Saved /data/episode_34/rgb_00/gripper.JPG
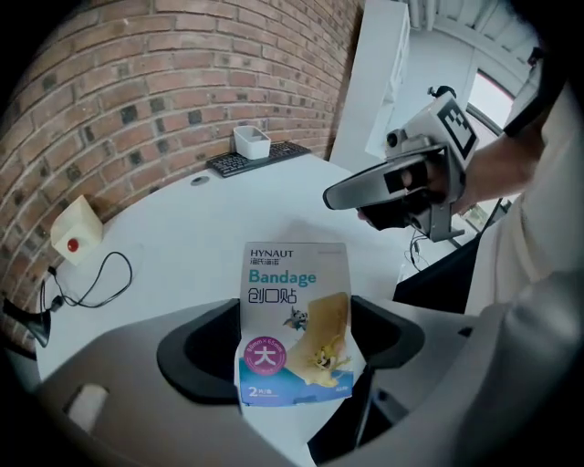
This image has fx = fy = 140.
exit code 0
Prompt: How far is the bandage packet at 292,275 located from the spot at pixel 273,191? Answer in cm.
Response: 28.5 centimetres.

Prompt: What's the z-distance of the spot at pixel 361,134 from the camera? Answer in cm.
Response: 79.0 centimetres.

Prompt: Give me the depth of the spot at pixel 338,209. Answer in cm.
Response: 14.0 centimetres.

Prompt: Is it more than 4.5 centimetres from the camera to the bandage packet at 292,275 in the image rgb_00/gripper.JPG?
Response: Yes.

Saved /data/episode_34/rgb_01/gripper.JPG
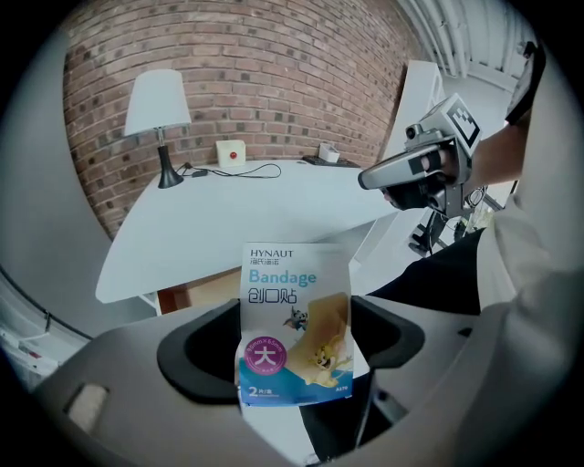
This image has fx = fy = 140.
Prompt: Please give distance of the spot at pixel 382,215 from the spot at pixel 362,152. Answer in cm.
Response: 97.8 centimetres.

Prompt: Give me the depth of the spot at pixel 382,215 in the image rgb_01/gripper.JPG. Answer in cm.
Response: 40.8 centimetres.

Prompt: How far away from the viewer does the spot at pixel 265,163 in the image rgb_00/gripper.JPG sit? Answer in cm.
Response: 44.2 centimetres.

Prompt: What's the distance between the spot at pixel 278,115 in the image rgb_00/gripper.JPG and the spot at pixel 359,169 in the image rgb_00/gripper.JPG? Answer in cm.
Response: 70.8 centimetres.

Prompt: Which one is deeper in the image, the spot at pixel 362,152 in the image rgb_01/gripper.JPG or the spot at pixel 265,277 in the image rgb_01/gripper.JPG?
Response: The spot at pixel 362,152 in the image rgb_01/gripper.JPG.

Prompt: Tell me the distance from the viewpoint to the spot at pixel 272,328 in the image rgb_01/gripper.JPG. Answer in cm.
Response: 9.1 centimetres.

